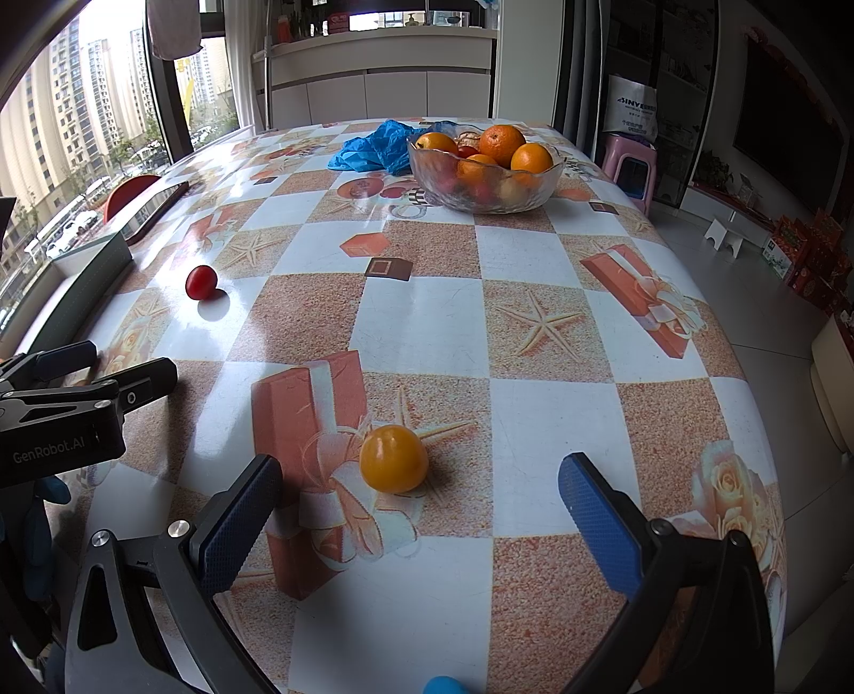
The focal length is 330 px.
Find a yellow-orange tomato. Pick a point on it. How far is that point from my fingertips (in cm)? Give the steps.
Where the fingertips would meet: pixel (421, 455), depth ~ 12.9 cm
Yellow-orange tomato: pixel (393, 458), depth ~ 9.8 cm
Ahead = object depth - fingertip depth = 9.8 - 12.9 = -3.1 cm
Right of the fingertips ~ -0.9 cm
Down from the fingertips ~ -0.8 cm
Distance = sqrt(ahead**2 + right**2 + down**2) = sqrt((-3.1)**2 + (-0.9)**2 + (-0.8)**2) = 3.3 cm
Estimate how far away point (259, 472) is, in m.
0.093
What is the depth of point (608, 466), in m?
0.111
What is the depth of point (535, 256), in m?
0.194
